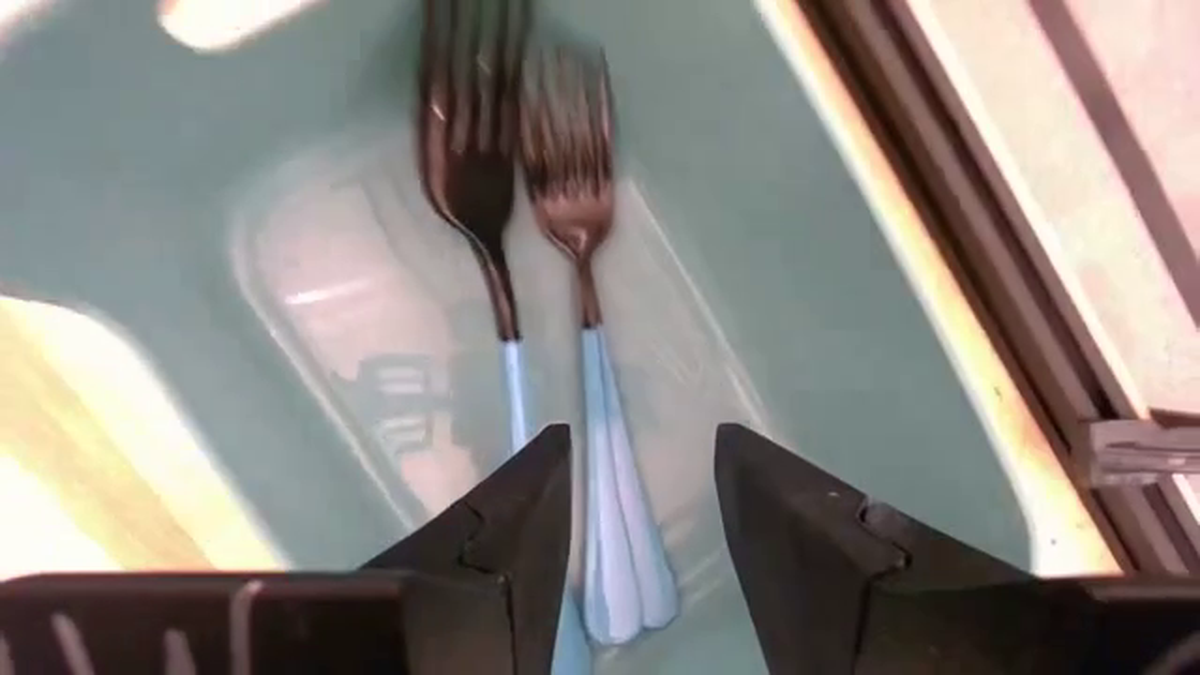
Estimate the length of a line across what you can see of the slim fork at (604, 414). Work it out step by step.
Real span ~ 17.0 cm
Opposite edges: (555, 50), (634, 637)
Span in pixels = sqrt((634 - 555)**2 + (637 - 50)**2) = 592 px
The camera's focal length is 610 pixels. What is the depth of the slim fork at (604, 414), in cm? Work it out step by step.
Distance = focal length * real span / span in pixels = 610 * 17.0 / 592 = 17.5 cm
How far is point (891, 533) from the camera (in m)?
0.066
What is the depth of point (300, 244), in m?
0.176
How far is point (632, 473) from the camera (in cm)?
18.4
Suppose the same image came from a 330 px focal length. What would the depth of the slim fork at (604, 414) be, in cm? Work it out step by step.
Distance = focal length * real span / span in pixels = 330 * 17.0 / 592 = 9.5 cm
